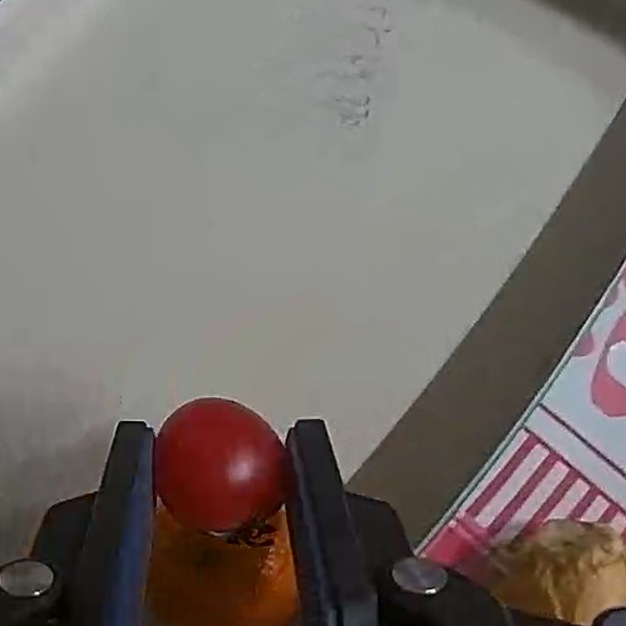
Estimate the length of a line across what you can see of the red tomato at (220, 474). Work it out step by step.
Real span ≈ 2.2 cm
Edge pixels: (218, 532), (224, 399)
Apparent span = √((224 - 218)² + (532 - 399)²) = 133 px
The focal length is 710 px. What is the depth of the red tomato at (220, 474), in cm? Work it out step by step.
Depth = focal length × real span / apparent span = 710 × 2.2 / 133 = 11.7 cm
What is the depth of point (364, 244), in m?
0.18
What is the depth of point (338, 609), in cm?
7.0
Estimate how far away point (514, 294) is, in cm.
16.0
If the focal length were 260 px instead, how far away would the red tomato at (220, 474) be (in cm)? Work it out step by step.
Depth = focal length × real span / apparent span = 260 × 2.2 / 133 = 4.3 cm
